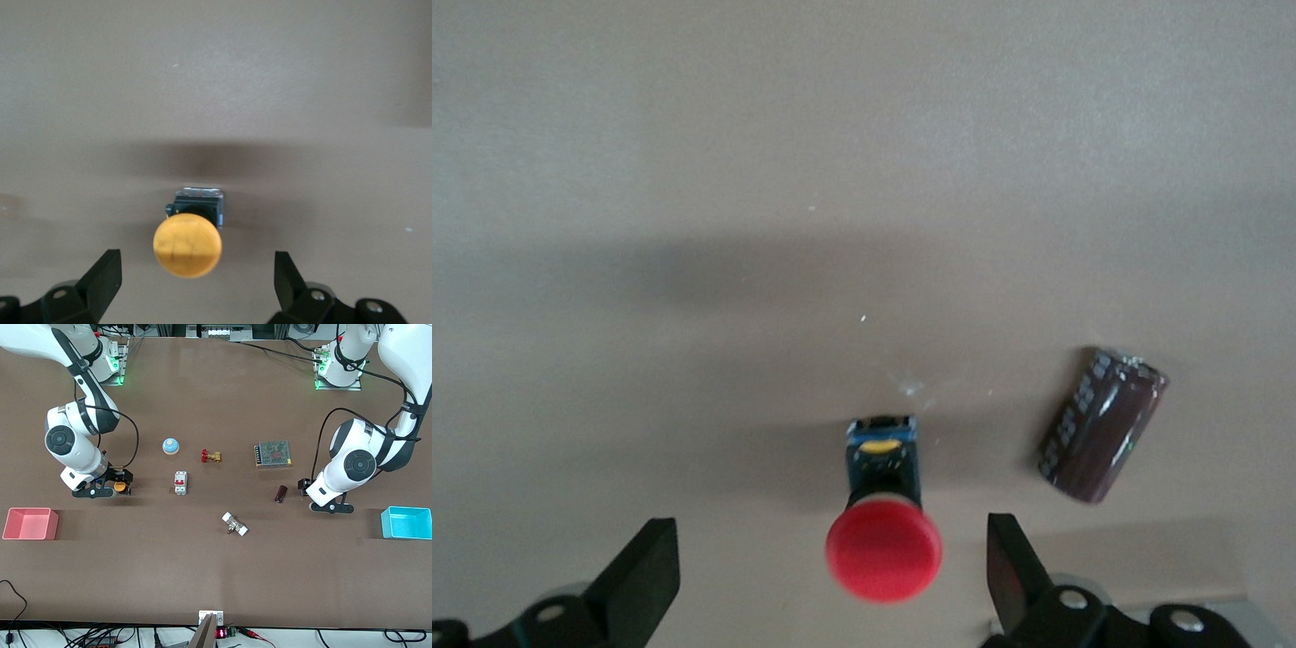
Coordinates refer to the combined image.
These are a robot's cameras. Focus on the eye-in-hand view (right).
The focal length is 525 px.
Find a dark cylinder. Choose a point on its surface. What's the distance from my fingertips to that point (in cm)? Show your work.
Where the fingertips would meet: pixel (835, 527), depth: about 16.4 cm
Dark cylinder: pixel (1103, 425), depth: about 21.0 cm
Forward = object depth - fingertip depth = 21.0 - 16.4 = 4.6 cm
Right of the fingertips: about 10.5 cm
Down from the fingertips: about -2.3 cm
Total distance = sqrt(forward^2 + right^2 + down^2) = sqrt(4.6^2 + 10.5^2 + (-2.3)^2) = 11.7 cm
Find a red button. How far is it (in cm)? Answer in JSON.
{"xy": [885, 551], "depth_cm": 17.0}
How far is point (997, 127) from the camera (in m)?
0.203
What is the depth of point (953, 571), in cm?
25.7
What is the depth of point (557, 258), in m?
0.222
